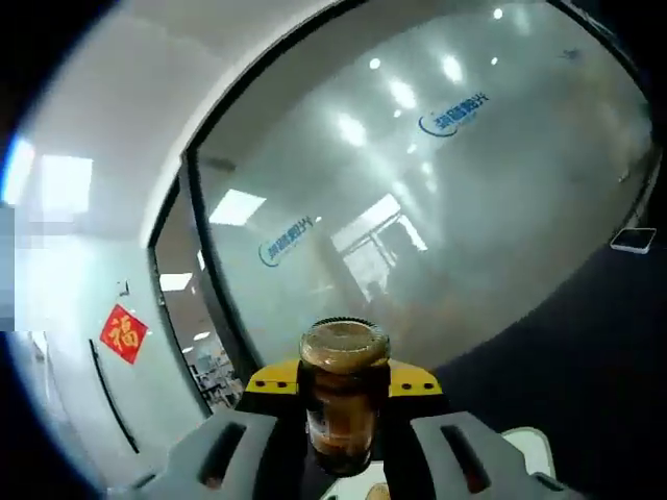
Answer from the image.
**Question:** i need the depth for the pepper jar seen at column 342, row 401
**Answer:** 7.7cm

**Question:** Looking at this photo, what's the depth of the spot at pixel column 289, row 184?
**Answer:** 68.9cm

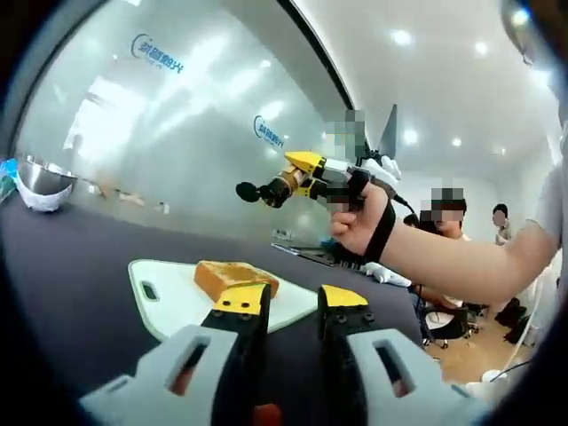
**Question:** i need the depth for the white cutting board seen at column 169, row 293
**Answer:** 16.9cm

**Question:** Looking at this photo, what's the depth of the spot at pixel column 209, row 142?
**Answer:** 63.8cm

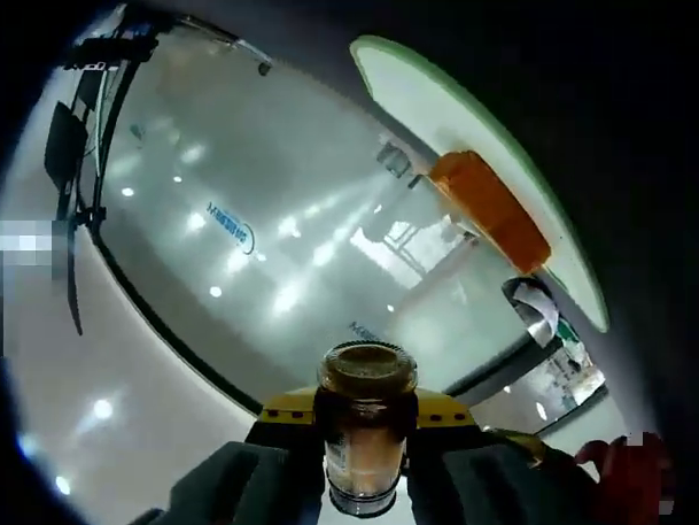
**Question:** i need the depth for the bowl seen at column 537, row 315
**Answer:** 39.9cm

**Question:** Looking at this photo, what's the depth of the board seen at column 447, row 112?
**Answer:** 10.2cm

